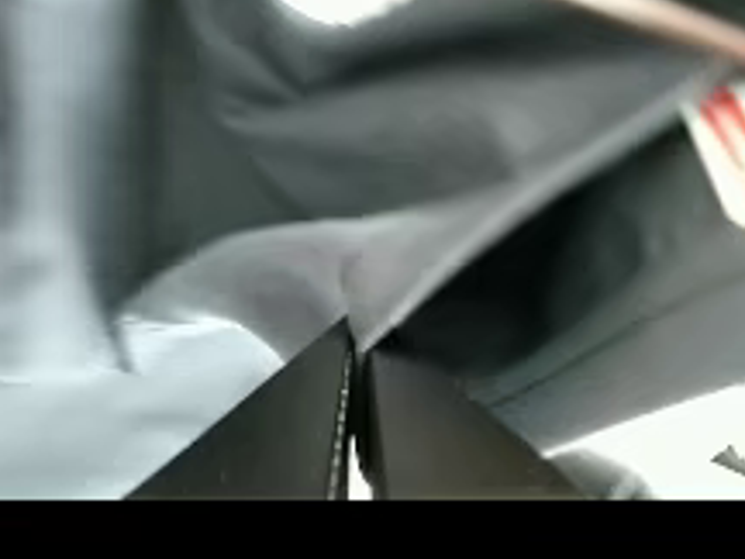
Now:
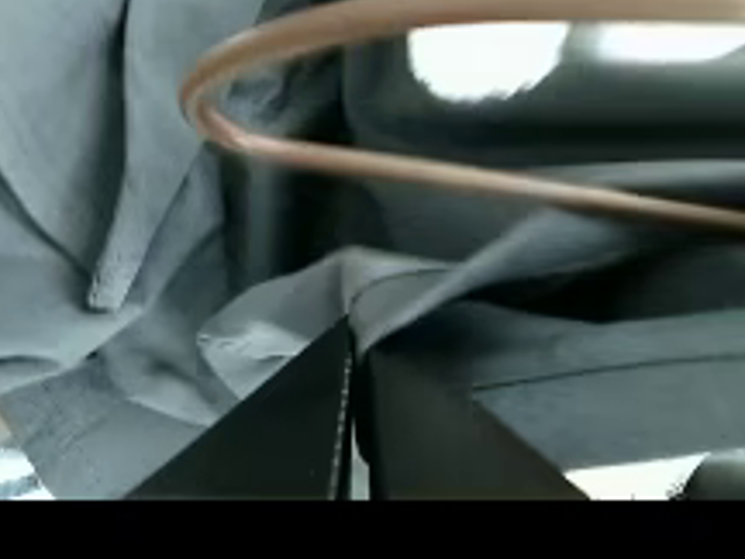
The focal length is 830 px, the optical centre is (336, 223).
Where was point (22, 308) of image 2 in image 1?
out of view
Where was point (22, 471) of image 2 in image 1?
out of view
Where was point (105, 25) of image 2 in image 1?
out of view
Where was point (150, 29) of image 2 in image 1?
out of view
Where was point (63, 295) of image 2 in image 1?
out of view
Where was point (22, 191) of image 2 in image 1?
out of view
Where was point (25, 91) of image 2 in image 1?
out of view
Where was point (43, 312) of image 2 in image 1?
out of view
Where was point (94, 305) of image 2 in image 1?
out of view
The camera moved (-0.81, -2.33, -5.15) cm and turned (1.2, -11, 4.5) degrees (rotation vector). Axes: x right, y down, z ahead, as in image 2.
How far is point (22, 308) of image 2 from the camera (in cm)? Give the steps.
In image 1: out of view, so can't triangulate
Depth: about 27.8 cm
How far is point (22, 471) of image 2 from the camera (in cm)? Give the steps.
In image 1: out of view, so can't triangulate
Depth: about 31.0 cm
